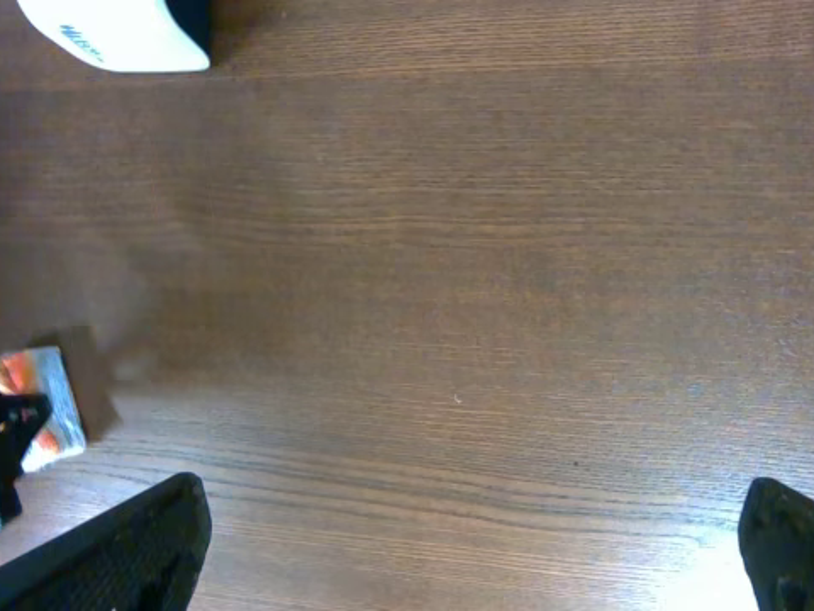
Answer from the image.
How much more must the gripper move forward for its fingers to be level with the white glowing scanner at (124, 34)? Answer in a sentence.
The axial distance from the jaws to the white glowing scanner at (124, 34) is 27.2 cm.
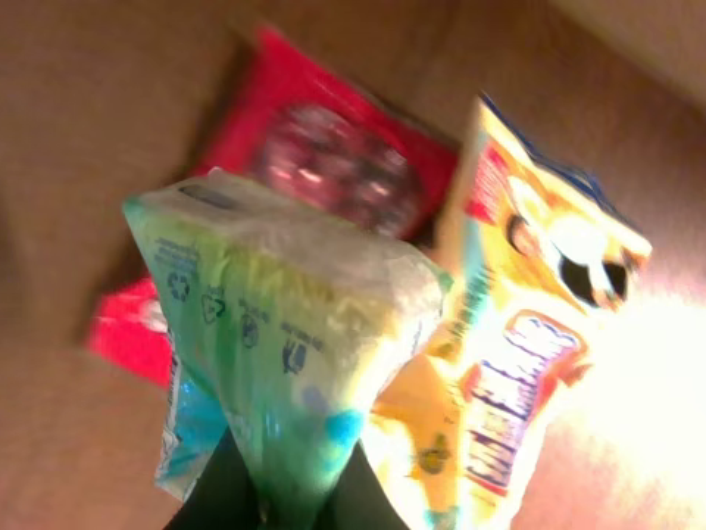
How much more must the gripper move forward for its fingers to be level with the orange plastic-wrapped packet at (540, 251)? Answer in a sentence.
The axial distance from the jaws to the orange plastic-wrapped packet at (540, 251) is 11.8 cm.
